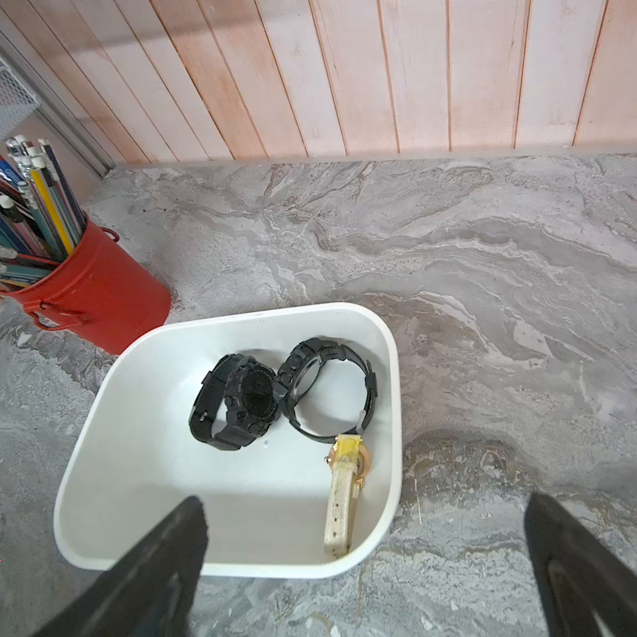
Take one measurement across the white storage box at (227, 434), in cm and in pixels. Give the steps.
Physical span: about 18.1 cm
Opposite edges: (227, 316), (227, 575)
Apparent span = 575 - 316 = 259 px
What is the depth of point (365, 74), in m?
0.417
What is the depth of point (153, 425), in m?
0.319
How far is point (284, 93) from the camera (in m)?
0.464
